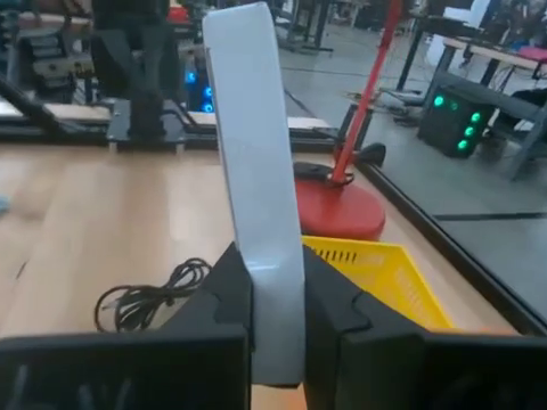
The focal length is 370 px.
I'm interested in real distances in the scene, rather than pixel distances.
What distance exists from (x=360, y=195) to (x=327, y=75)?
4913 mm

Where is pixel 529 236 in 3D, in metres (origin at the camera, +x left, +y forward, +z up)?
(-1.487, 2.284, -0.183)

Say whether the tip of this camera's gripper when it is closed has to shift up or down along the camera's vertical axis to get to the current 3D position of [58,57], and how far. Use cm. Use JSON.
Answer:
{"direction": "up", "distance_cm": 14.8}

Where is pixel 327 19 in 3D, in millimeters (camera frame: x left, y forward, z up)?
(-760, 5332, 2637)

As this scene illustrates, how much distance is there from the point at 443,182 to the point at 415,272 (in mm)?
2637

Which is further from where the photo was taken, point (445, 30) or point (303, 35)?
point (303, 35)

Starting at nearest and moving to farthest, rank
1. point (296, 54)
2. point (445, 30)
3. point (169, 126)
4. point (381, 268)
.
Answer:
point (381, 268)
point (169, 126)
point (445, 30)
point (296, 54)

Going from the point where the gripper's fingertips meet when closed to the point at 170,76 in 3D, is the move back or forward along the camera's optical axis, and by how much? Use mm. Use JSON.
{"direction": "forward", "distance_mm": 215}

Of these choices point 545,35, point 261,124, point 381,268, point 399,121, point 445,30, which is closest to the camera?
point 261,124

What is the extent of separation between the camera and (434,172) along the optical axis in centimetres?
289.8

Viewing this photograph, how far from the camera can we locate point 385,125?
372.6 cm

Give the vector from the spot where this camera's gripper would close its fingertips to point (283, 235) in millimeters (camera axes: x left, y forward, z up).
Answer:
(-1, -22, 11)

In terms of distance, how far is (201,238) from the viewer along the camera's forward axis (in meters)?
0.43

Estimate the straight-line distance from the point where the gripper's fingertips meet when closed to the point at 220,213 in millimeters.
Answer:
377

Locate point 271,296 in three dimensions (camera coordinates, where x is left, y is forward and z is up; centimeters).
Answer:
(0.1, 8.5, -2.1)

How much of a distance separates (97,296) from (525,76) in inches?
160.97

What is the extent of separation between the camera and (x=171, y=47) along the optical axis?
0.32m

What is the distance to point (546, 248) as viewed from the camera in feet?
7.21

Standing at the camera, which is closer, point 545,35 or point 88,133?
point 88,133

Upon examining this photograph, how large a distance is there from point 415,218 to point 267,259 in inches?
19.42

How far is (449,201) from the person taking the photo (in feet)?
8.23

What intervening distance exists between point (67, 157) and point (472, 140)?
3.41 m

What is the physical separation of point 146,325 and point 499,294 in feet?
1.21

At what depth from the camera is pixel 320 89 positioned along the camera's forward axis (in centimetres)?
449.4

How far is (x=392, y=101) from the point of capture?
156.51 inches

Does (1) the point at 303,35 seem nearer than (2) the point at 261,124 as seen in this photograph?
No

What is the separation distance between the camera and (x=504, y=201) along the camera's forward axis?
265.1cm
